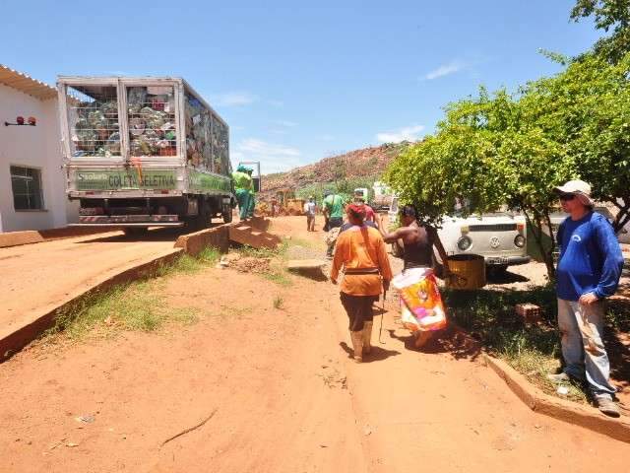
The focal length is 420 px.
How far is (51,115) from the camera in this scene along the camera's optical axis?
13.2 m

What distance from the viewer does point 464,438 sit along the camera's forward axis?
332 cm

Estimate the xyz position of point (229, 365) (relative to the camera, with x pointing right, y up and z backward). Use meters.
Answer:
(-0.83, -1.26, -4.09)

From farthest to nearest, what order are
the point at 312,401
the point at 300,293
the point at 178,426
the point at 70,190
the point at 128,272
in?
the point at 70,190 → the point at 300,293 → the point at 128,272 → the point at 312,401 → the point at 178,426

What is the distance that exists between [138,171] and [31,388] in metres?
6.86

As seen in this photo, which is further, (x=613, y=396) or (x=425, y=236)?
(x=425, y=236)

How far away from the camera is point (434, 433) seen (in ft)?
11.1

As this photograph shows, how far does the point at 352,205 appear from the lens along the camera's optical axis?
14.5ft

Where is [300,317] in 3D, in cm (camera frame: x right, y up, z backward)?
(-21, -117, -604)

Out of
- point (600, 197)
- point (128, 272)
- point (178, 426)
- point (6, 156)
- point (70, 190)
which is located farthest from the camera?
point (6, 156)

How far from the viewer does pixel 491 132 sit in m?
4.72

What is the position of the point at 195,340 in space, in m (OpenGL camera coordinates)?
(-1.24, -1.07, -4.32)

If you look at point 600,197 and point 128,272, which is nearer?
point 600,197

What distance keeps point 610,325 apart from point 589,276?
8.49 ft

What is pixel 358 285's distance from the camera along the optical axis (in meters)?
4.43

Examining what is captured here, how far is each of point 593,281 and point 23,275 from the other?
6.53 meters

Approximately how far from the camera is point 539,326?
5.45 m

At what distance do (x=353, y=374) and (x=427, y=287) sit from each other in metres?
1.33

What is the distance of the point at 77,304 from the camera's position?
413cm

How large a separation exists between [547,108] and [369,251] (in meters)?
2.51

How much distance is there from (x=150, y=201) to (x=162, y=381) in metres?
6.88

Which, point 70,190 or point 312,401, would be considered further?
point 70,190

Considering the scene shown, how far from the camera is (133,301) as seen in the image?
4785 mm
